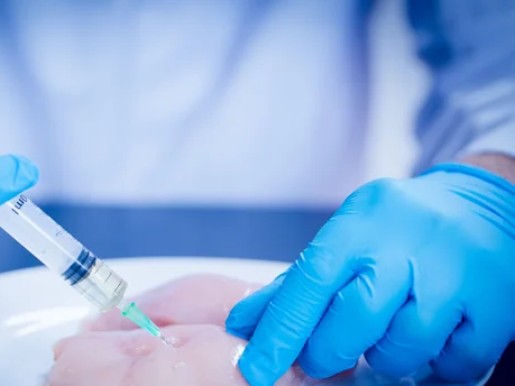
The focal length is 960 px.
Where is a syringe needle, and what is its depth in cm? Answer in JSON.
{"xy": [141, 320], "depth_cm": 51.7}
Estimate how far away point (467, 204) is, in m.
0.518
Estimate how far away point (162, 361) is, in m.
0.507
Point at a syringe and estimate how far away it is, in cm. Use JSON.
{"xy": [37, 232], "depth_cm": 50.9}
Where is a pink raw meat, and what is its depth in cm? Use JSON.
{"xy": [174, 367], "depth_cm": 50.4}
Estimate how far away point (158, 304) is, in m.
0.582
